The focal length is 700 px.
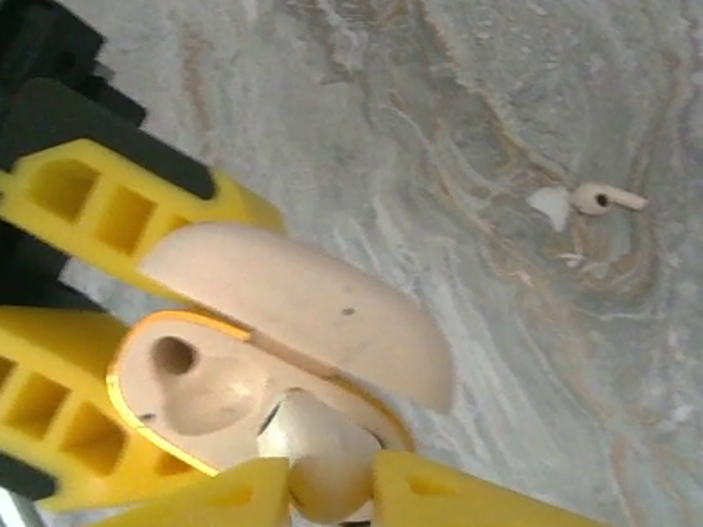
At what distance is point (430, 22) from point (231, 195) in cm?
27.4

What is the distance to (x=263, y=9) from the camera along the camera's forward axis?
0.389 meters

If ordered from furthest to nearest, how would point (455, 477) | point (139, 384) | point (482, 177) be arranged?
1. point (482, 177)
2. point (139, 384)
3. point (455, 477)

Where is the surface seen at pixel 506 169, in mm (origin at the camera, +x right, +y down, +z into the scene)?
(75, -46, 341)

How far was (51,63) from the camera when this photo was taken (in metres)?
0.149

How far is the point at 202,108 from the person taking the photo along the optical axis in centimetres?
38.3

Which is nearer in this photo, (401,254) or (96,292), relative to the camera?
(401,254)

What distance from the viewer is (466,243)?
337mm

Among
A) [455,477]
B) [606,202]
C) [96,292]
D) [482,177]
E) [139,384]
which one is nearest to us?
[455,477]

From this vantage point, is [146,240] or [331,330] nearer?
[331,330]

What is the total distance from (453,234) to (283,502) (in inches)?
10.47

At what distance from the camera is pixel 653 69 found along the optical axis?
1.104ft

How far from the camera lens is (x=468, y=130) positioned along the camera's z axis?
0.349 meters

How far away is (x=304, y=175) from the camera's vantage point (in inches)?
14.26

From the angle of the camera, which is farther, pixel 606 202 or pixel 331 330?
pixel 606 202

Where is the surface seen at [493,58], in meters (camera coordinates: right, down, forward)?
(0.072, -0.105, 0.354)

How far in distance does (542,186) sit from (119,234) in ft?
0.823

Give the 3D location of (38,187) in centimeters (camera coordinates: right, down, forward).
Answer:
(-5.5, -1.3, 12.1)

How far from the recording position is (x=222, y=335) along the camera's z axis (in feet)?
0.382

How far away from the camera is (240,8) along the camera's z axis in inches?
15.44

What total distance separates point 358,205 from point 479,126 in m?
0.071

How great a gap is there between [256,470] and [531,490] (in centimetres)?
25.1
